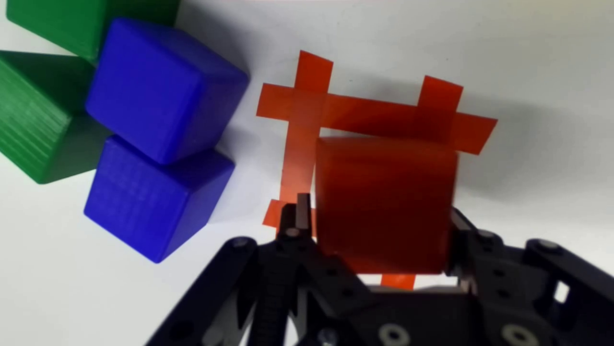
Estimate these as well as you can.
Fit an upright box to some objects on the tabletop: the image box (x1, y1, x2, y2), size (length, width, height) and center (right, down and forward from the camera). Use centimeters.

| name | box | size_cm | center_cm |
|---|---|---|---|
| blue cube | [86, 18, 248, 164] | [5.0, 5.0, 5.1] | [-6.4, -4.1, 16.4] |
| blue cube | [84, 136, 234, 263] | [5.1, 4.9, 5.1] | [-7.6, 0.7, 18.1] |

